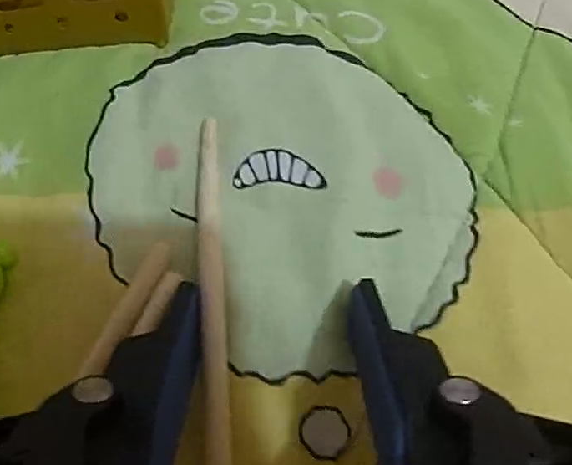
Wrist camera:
The camera is separated from the single chopstick at (210, 247) by 132 millimeters.
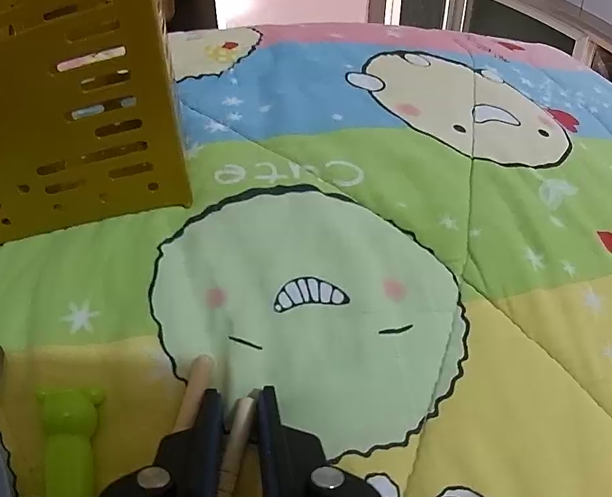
The camera is separated from the pale chopstick-like stick at (243, 422) by 109 millimeters.
